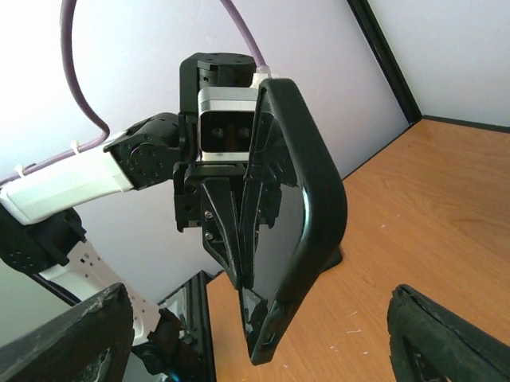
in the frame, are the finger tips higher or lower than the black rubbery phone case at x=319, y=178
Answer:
lower
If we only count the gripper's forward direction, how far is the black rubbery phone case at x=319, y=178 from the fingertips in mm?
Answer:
9 mm
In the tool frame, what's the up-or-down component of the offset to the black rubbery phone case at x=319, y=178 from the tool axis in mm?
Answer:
up 36 mm
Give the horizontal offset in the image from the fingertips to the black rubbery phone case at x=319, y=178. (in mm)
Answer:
right 17 mm
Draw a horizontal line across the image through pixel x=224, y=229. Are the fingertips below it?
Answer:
yes
